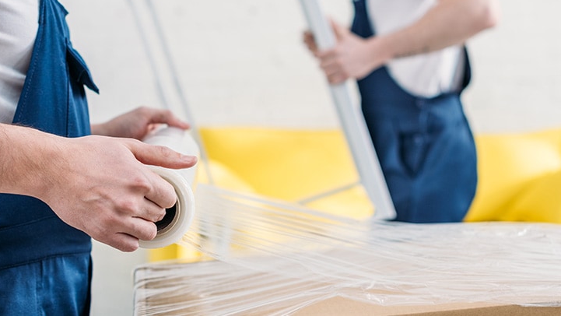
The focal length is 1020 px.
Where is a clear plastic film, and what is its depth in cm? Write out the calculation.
Position in the image: (178, 182)
Endpoints: (172, 243), (177, 128)
Span in the image = √((177 - 172)² + (243 - 128)²) = 115 px
Actual span ≈ 9.1 cm
Distance from the camera = focal length × actual span / span in the image = 1020 × 9.1 / 115 = 80.7 cm
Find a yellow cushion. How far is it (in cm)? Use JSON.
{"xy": [514, 166], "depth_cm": 251.8}
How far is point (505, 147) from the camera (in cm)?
256.3
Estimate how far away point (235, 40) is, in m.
2.566
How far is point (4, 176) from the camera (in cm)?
76.0
